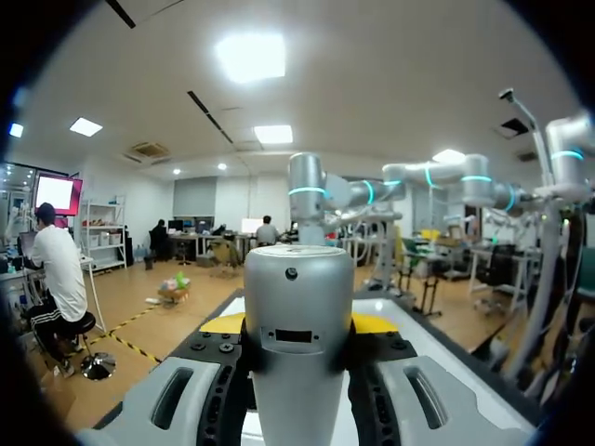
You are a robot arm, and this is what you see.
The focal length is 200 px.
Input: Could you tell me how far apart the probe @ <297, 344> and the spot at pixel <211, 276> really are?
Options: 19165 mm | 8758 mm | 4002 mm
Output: 4002 mm
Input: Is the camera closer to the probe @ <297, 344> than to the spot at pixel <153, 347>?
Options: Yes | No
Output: Yes
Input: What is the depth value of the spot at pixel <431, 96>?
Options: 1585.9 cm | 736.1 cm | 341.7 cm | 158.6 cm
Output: 158.6 cm
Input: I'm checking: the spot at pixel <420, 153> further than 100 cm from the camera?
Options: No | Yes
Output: Yes
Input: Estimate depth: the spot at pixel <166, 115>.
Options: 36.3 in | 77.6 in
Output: 77.6 in
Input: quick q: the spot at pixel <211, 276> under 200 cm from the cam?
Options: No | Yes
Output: No
